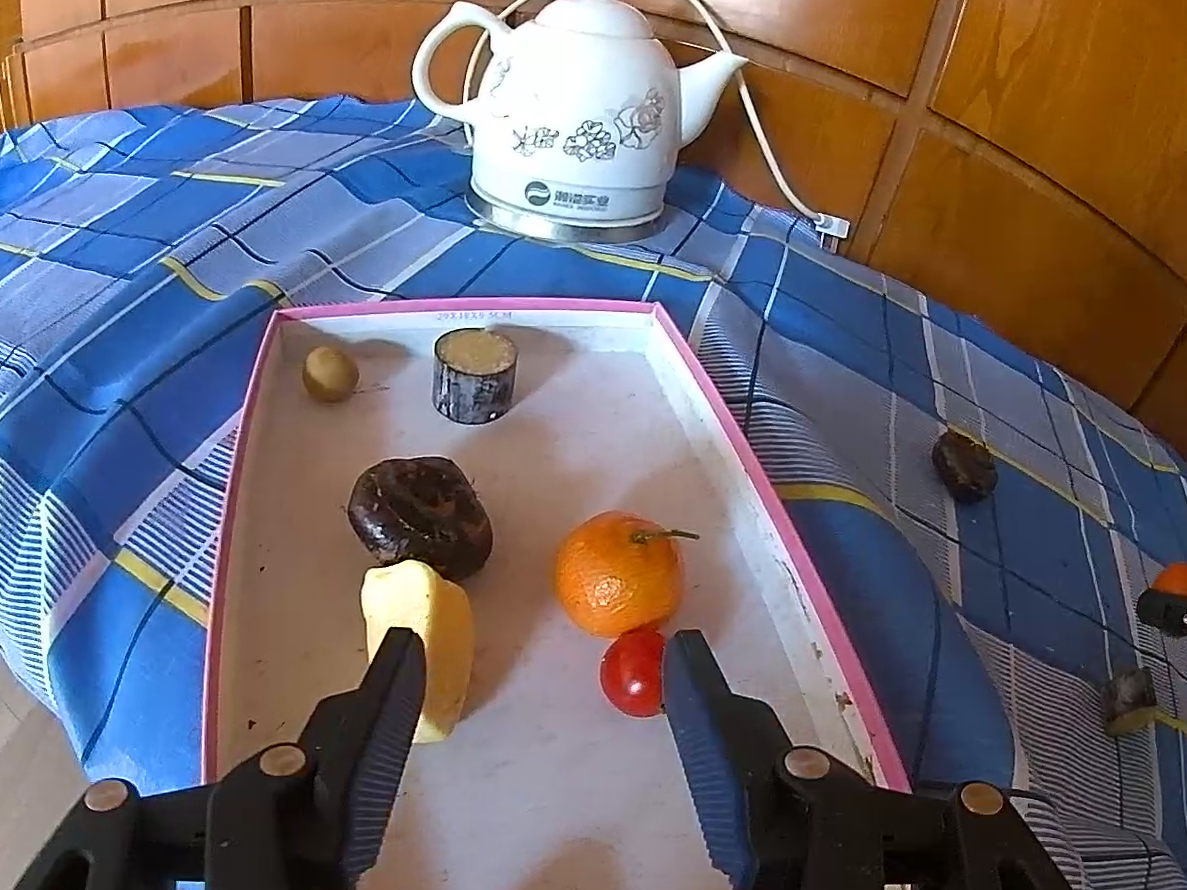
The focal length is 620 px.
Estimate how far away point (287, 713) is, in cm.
16.5
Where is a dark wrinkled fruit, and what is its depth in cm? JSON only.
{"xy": [421, 511], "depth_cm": 18.8}
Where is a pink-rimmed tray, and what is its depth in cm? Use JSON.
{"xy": [705, 459], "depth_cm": 25.3}
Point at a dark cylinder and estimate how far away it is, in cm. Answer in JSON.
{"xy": [475, 375], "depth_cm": 24.1}
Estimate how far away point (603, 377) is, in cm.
29.1
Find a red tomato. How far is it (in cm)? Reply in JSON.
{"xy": [632, 673], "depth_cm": 16.7}
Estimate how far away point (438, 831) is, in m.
0.149
